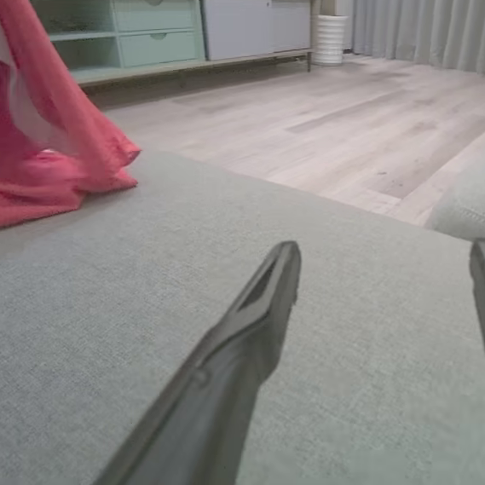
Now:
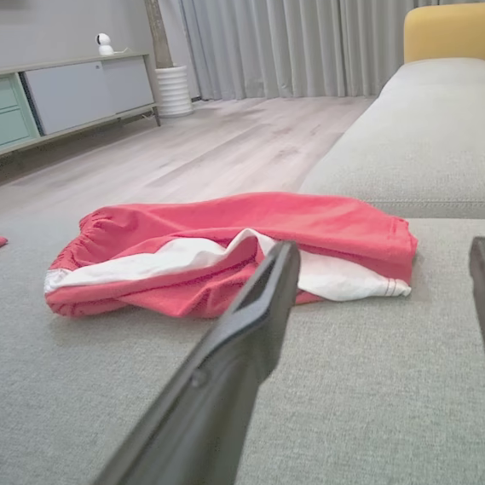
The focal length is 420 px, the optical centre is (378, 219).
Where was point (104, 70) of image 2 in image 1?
[272, 8]
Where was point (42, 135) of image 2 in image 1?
[206, 60]
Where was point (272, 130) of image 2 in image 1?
[414, 99]
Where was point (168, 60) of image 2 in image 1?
[332, 8]
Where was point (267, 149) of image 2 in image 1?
[405, 118]
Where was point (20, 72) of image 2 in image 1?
out of view
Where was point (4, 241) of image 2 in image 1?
[133, 182]
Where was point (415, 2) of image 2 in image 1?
out of view
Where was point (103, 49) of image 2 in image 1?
out of view
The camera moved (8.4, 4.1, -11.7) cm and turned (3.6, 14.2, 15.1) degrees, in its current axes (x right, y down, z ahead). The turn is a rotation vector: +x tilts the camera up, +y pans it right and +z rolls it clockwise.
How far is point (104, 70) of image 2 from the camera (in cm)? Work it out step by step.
Same point in image 1: (272, 8)
Lens distortion: small
Corrected for the turn = (272, 8) rotated by (-3.6, -14.2, -15.1) degrees = (102, 69)
Shift in x = 102 - 104 = -2 px, too small to triangulate
Depth ≈ 245.1 cm
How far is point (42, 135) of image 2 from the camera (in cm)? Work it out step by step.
Same point in image 1: (206, 60)
Lens distortion: too large to triangulate
Depth ≈ 209.1 cm
